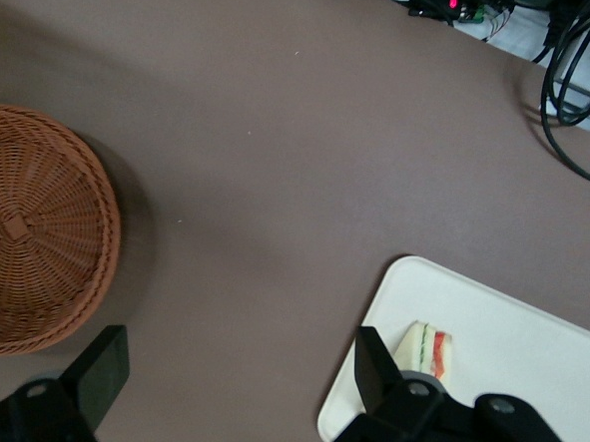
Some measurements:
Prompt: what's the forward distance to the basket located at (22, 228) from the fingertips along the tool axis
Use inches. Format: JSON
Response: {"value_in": 13}

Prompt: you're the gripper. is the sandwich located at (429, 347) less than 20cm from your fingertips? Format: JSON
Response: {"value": false}

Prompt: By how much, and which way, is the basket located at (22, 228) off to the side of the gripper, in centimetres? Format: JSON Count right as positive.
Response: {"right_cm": -30}

